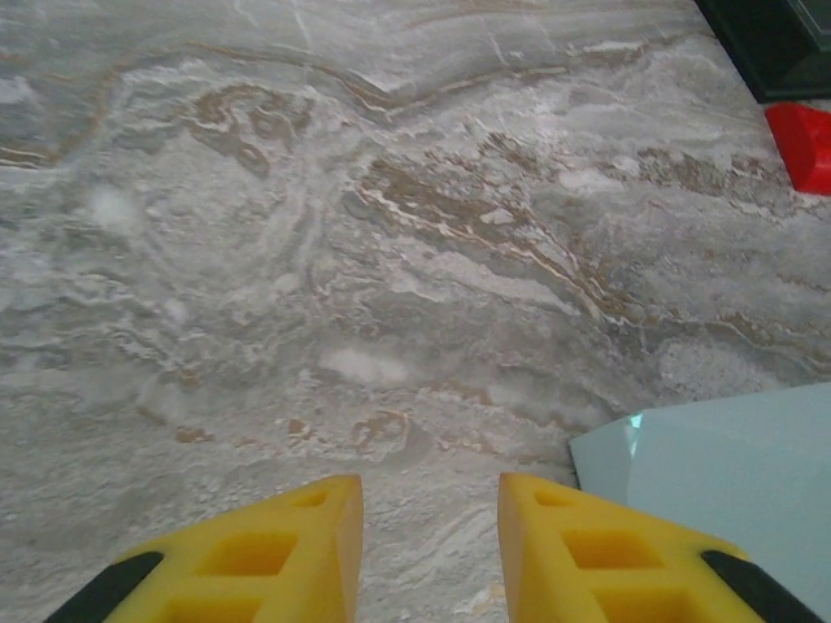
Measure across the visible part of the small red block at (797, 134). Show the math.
Physical size: about 5.6 cm
Endpoints: (797, 104), (797, 191)
Size in pixels = 191 - 104 = 87 px
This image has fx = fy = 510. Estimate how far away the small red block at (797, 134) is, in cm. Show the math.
Distance = focal length * physical size / size in pixels = 510 * 5.6 / 87 = 32.8 cm
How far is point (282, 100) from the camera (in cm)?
23.0
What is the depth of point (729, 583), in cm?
5.6
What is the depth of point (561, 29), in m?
0.31
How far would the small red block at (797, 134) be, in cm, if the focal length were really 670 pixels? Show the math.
Distance = focal length * physical size / size in pixels = 670 * 5.6 / 87 = 43.1 cm
